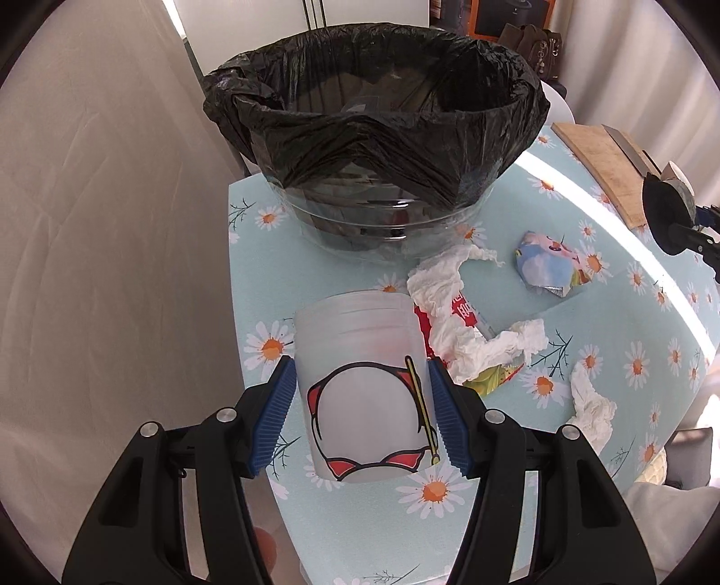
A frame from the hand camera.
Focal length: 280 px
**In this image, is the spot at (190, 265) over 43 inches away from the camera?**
no

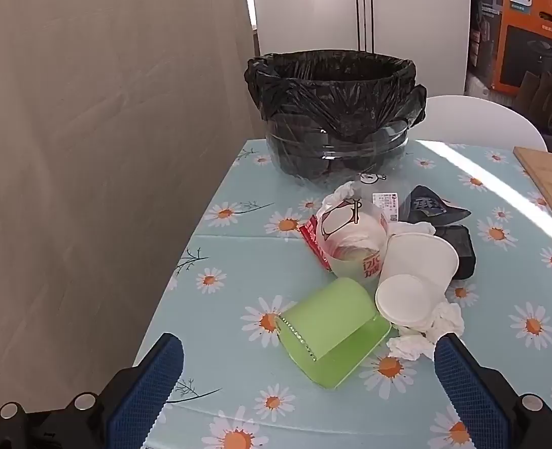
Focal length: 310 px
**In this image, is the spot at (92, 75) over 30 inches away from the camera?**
no

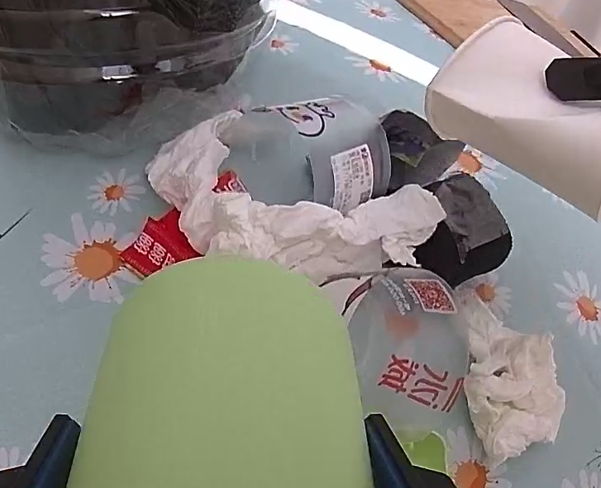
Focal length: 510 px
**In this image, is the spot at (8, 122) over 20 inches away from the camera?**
no

